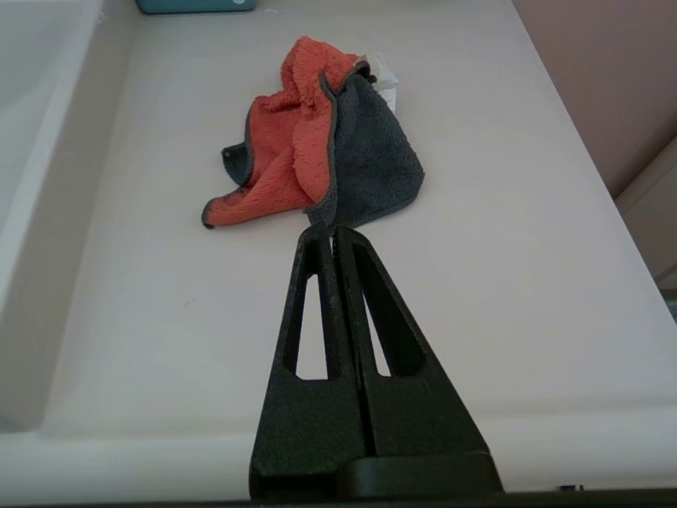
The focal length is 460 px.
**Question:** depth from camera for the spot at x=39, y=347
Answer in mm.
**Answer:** 247 mm

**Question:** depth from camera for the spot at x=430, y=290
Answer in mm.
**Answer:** 297 mm

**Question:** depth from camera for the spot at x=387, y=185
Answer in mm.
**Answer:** 325 mm

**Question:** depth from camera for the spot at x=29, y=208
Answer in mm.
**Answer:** 252 mm

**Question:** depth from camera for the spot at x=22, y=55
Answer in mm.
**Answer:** 376 mm

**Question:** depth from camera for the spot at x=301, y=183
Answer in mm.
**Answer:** 305 mm

